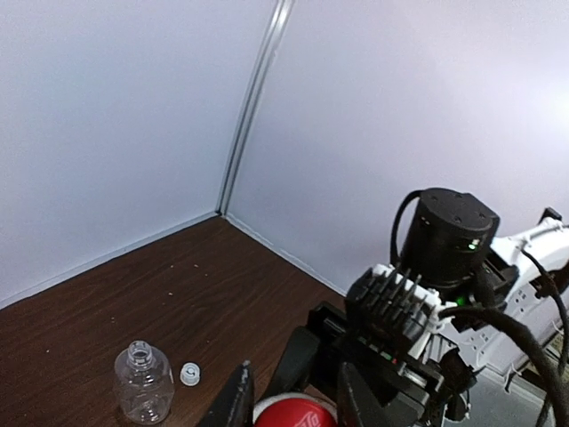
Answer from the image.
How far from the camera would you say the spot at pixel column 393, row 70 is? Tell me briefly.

The camera is separated from the spot at pixel column 393, row 70 by 599 mm.

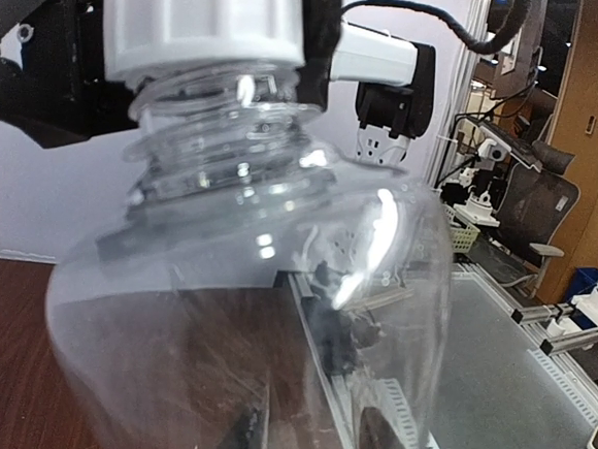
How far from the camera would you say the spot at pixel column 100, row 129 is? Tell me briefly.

The camera is separated from the spot at pixel column 100, row 129 by 110 mm.

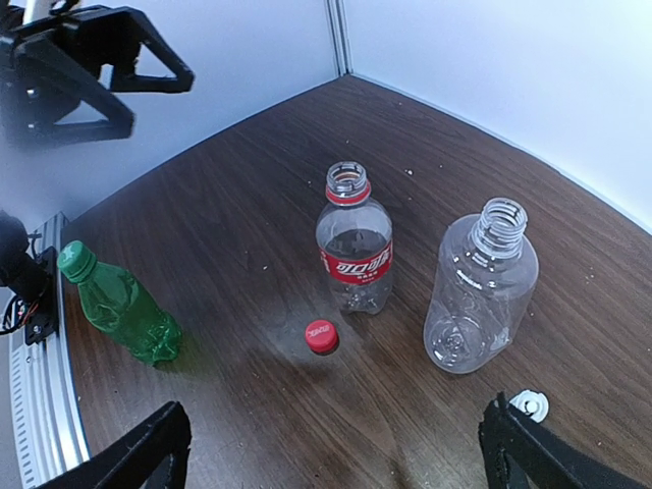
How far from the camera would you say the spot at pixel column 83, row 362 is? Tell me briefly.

The camera is separated from the spot at pixel column 83, row 362 by 333 mm.

